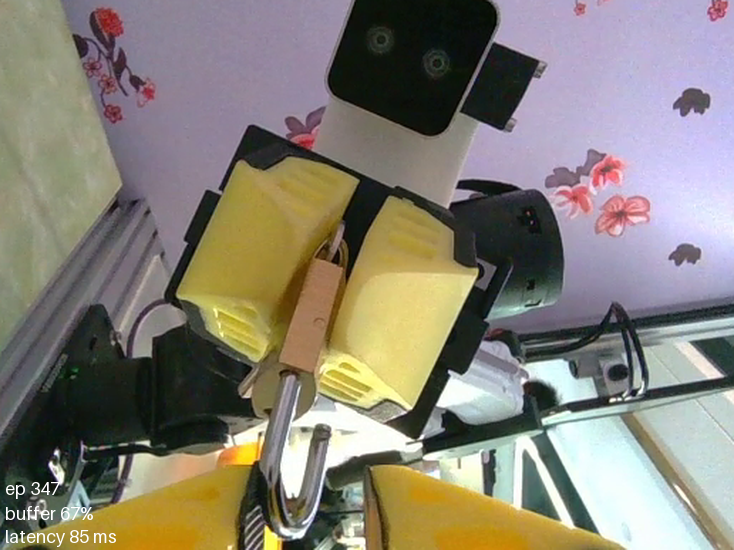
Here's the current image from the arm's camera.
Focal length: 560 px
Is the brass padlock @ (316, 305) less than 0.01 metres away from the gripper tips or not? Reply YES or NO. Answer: NO
